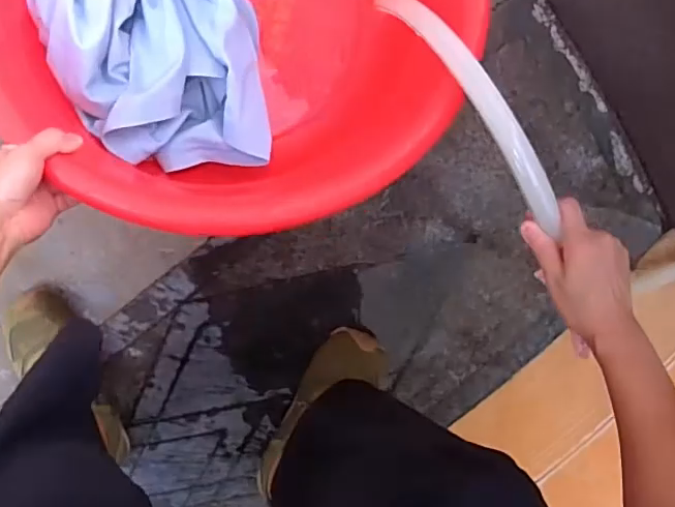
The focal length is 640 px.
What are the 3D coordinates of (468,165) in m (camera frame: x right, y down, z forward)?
(0.158, -0.103, 0.742)

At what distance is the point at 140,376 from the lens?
72.6cm

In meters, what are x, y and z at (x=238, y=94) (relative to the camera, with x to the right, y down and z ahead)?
(-0.090, -0.149, 0.575)

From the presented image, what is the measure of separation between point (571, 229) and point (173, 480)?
58.0cm

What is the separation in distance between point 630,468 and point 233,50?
0.49 meters

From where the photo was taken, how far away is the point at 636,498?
398 millimetres

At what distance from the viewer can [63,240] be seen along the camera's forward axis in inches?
26.66

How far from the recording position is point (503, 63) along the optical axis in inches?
28.22

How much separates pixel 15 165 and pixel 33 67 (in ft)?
0.51

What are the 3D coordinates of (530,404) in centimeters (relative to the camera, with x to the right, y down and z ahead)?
(27.7, 20.9, 84.5)

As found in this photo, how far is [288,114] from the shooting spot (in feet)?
2.14

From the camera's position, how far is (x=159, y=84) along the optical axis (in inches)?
21.61

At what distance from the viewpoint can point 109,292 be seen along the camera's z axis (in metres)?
0.70

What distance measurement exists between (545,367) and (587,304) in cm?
40.6

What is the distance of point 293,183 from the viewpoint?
572 mm

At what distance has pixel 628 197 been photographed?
80.5cm

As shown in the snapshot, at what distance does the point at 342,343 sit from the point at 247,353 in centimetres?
11.5
